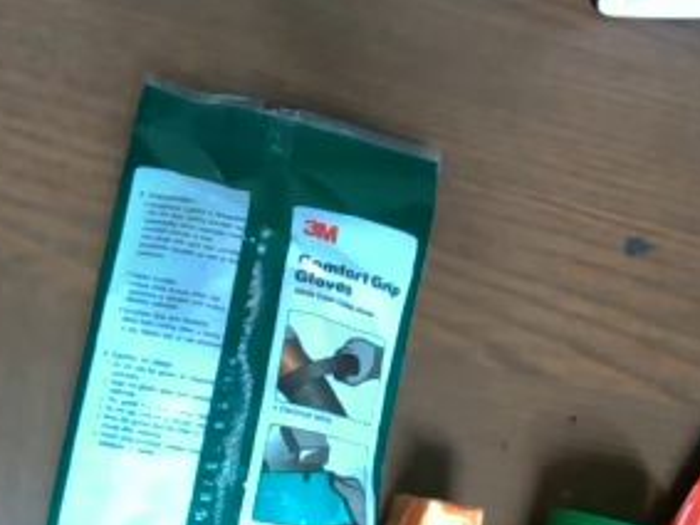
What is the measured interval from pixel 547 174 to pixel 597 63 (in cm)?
7.1

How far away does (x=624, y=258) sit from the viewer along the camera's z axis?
0.431 m

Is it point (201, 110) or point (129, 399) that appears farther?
point (201, 110)

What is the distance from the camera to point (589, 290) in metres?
0.422

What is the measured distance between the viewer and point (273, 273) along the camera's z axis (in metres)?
0.334

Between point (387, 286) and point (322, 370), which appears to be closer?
point (322, 370)

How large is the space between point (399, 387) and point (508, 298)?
72mm

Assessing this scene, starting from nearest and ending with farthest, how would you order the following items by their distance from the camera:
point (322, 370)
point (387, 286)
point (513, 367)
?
point (322, 370) < point (387, 286) < point (513, 367)

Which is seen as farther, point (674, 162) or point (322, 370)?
point (674, 162)

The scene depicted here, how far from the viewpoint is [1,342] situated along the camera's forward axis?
1.125 feet

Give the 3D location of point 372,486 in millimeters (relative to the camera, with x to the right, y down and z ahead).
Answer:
(9, 94, 336)

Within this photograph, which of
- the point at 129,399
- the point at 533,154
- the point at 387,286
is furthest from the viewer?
the point at 533,154

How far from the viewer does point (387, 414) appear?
1.155ft

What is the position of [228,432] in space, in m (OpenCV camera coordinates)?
(-0.049, 0.067, 0.313)

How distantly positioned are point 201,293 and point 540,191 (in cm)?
19.3

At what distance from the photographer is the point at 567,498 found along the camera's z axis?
1.294ft

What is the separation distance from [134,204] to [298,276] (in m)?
0.075

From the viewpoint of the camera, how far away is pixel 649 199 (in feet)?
1.454

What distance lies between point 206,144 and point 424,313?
0.133 m

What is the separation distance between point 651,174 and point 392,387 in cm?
19.4

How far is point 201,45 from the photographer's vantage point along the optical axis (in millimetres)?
399

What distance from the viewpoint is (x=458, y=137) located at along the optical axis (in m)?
0.423

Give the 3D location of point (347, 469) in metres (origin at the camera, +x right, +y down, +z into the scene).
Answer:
(-0.002, 0.085, 0.328)
